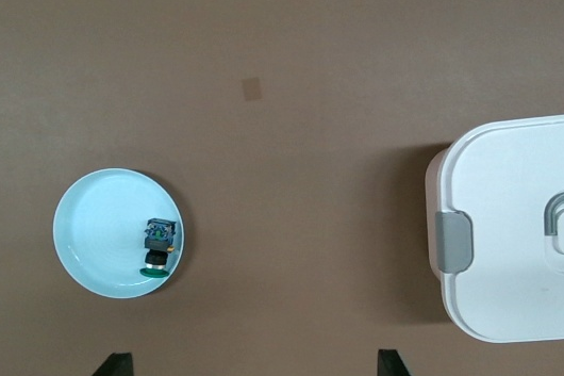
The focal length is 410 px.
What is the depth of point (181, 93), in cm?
56.6
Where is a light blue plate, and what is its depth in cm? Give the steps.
Pixel: (104, 211)
Edges: (53, 233), (183, 233)
Size in the image = 183 - 53 = 130 px
Actual size: about 18.4 cm
Distance = focal length * actual size / size in the image = 410 * 18.4 / 130 = 58.0 cm
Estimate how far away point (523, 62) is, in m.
0.55
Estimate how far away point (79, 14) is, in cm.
55.6
